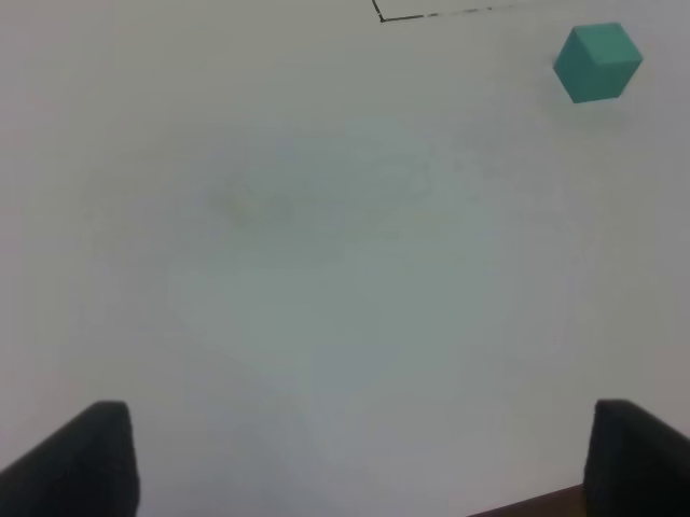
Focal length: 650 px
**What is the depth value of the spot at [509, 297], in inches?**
Maybe 15.7 inches.

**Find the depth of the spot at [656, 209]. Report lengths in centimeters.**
I'd estimate 44.8 centimeters.

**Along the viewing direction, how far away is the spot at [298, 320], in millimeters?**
Estimated at 377 millimeters.

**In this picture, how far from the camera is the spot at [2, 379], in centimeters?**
34.2 centimeters.

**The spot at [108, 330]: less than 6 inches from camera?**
No.

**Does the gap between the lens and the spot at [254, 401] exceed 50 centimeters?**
No.

